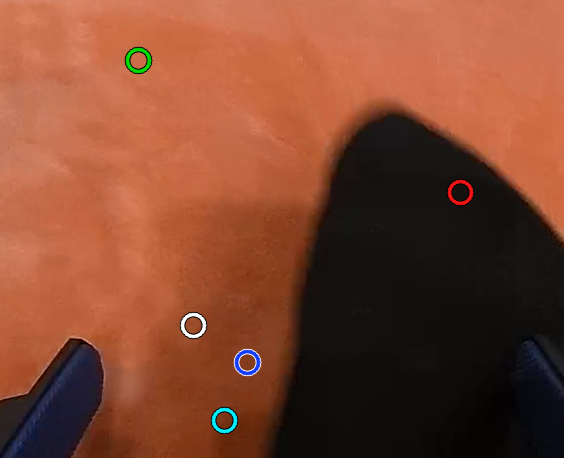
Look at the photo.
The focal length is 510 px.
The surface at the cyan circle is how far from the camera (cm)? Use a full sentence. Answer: The surface at the cyan circle appears at a camera distance of 12.4cm.
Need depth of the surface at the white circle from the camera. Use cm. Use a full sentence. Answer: From where the picture was taken, the surface at the white circle is about 13.2cm away.
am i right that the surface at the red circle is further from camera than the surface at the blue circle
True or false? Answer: True
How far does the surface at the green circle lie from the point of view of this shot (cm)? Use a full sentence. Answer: From the viewpoint of this photo, the surface at the green circle is 16.2cm away.
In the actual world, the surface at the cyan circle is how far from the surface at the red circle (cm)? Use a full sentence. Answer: The surface at the cyan circle and the surface at the red circle sit about 10.7cm from each other.
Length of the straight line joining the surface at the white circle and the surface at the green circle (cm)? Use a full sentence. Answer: The estimated distance from the surface at the green circle to the surface at the white circle is 9.1cm.
